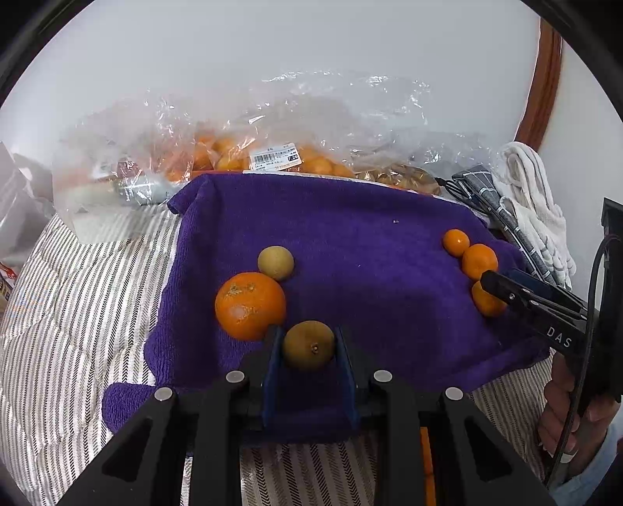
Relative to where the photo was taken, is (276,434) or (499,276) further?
(499,276)

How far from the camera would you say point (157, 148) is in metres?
0.193

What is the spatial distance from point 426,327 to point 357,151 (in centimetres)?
23.1

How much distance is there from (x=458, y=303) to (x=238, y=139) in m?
0.289

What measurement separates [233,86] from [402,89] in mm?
232

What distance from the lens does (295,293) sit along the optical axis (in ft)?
0.545

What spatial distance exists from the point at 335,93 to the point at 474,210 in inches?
10.62

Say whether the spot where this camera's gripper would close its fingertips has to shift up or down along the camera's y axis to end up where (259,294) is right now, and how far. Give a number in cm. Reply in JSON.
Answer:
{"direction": "up", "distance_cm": 2.2}

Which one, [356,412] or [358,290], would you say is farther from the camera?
[358,290]

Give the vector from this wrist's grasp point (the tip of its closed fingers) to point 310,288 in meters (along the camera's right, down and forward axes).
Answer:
(0.002, -0.022, 0.041)

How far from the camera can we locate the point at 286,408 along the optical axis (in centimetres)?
11.4

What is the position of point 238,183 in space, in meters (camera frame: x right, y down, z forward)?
(-0.062, -0.079, 0.200)

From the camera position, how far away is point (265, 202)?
210mm

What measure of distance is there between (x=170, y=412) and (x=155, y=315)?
101 millimetres

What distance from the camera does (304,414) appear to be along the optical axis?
3.45 inches

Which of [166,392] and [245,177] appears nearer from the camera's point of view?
[166,392]

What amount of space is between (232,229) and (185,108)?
0.613 feet

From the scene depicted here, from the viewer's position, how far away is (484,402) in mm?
130

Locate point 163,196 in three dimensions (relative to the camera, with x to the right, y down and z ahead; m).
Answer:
(-0.143, -0.073, 0.199)

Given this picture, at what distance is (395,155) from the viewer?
289 millimetres

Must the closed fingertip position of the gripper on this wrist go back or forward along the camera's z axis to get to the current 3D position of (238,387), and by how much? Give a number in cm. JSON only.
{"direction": "back", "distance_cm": 5.8}

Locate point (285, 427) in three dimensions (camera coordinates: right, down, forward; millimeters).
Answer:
(-9, 64, 82)

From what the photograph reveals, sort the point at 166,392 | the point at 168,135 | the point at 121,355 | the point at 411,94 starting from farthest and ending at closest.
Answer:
the point at 411,94 → the point at 168,135 → the point at 121,355 → the point at 166,392

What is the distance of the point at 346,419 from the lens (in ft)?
0.286

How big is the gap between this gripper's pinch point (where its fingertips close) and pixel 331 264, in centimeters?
7.5

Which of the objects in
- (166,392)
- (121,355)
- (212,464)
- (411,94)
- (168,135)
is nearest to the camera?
(212,464)

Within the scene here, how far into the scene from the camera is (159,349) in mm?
91
